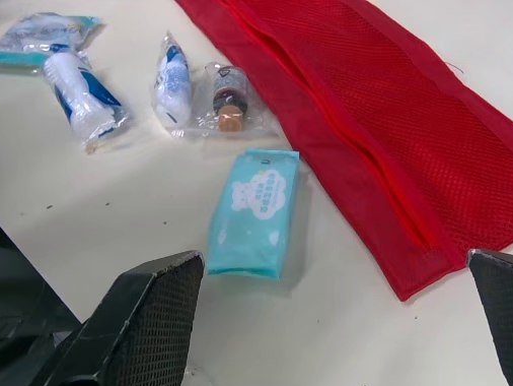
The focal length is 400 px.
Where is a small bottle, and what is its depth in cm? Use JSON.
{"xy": [229, 80], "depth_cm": 32.2}
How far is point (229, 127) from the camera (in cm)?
31.4
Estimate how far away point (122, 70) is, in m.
0.366
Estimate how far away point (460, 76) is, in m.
0.365
